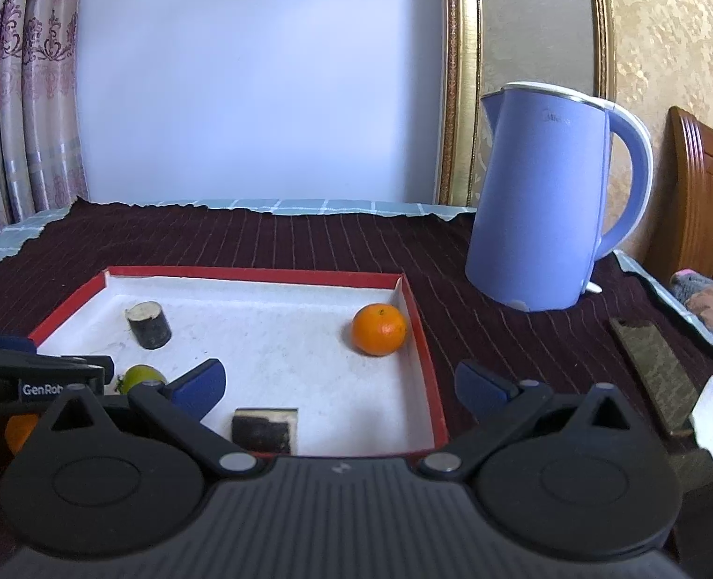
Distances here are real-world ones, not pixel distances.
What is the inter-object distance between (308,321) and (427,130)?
25.66 inches

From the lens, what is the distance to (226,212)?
1.851 ft

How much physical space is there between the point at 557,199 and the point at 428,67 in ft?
1.93

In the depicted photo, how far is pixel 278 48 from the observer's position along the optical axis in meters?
0.70

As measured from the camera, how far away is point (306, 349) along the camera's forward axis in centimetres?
26.9

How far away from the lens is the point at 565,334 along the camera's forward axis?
0.29m

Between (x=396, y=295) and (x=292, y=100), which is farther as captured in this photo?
(x=292, y=100)

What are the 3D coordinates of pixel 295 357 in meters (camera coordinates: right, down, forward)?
(-0.046, 0.052, 0.261)

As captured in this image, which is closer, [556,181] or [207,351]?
[207,351]

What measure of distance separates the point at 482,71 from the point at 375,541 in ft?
2.54

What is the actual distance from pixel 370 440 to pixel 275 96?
0.84m

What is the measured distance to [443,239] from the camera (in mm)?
490

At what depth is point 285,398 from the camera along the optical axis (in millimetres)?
224

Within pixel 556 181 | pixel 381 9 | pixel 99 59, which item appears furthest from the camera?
pixel 99 59

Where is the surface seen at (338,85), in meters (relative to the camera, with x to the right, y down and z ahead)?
(-0.040, -0.490, 0.738)

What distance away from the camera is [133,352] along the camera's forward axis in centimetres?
24.8

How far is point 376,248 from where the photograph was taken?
452mm

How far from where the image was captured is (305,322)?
0.30 metres

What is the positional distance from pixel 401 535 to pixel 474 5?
0.81 m

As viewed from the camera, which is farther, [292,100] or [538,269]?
[292,100]

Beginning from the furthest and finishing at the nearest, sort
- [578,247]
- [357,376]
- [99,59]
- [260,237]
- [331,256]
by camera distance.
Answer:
[99,59] > [260,237] > [331,256] > [578,247] > [357,376]

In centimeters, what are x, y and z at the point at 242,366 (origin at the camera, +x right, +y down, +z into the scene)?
(-8.5, 5.8, 24.8)

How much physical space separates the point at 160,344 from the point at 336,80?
73.6 centimetres
